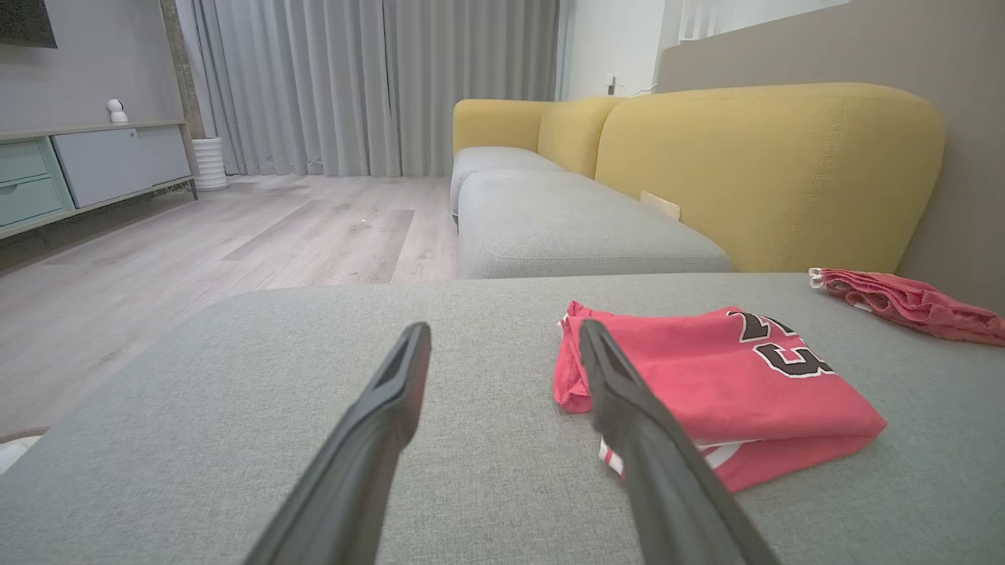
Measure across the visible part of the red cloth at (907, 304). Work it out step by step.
Real span: about 5.2 cm
Edges: (901, 324), (916, 281)
Span in pixels = sqrt((916 - 901)^2 + (324 - 281)^2) = 46 px
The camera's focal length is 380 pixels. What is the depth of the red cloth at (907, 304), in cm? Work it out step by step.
Distance from the camera = focal length * real span / span in pixels = 380 * 5.2 / 46 = 43.0 cm
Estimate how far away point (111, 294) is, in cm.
126.3
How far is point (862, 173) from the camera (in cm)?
65.9
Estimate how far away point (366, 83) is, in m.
3.35
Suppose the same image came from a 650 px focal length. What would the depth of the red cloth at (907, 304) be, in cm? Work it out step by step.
Distance from the camera = focal length * real span / span in pixels = 650 * 5.2 / 46 = 73.5 cm
